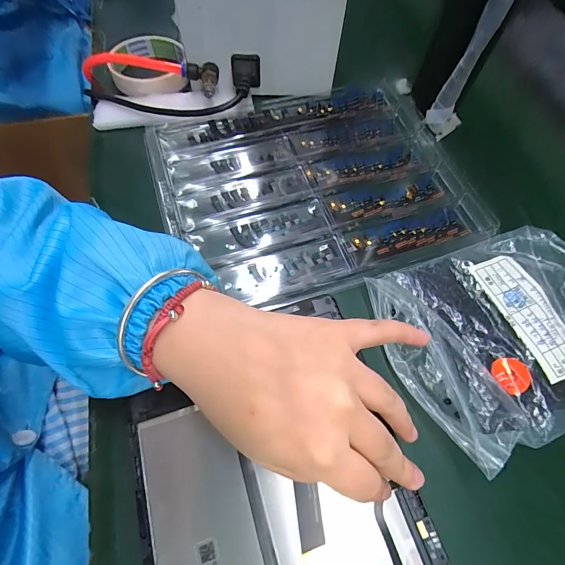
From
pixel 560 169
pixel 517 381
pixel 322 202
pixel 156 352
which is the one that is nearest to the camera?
pixel 156 352

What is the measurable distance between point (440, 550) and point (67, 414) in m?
0.390

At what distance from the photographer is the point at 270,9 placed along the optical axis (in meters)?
0.352

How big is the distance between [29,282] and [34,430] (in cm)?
26.8

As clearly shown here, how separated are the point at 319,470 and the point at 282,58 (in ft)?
1.673

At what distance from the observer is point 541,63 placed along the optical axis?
0.479 metres

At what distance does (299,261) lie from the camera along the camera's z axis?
0.277 m

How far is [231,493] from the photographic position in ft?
0.622

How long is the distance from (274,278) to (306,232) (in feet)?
0.162

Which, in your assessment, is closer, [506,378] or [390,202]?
[506,378]

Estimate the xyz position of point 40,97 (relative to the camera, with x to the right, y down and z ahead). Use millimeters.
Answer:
(-431, -329, 605)

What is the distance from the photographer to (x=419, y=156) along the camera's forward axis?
1.130ft

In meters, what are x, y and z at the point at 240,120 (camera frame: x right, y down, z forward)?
(-0.044, -0.170, 0.356)

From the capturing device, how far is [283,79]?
1.737 ft

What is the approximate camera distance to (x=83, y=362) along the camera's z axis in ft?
0.555

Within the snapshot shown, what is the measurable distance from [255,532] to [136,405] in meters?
0.097

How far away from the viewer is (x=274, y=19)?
1.225ft

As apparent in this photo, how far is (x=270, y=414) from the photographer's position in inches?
5.71

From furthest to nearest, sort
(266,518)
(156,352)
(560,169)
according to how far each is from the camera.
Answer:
(560,169)
(266,518)
(156,352)

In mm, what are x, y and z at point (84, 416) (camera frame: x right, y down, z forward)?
(-231, 157, 397)

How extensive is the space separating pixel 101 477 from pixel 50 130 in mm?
642

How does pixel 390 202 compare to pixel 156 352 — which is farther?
pixel 390 202

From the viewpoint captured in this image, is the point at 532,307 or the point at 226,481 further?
the point at 532,307
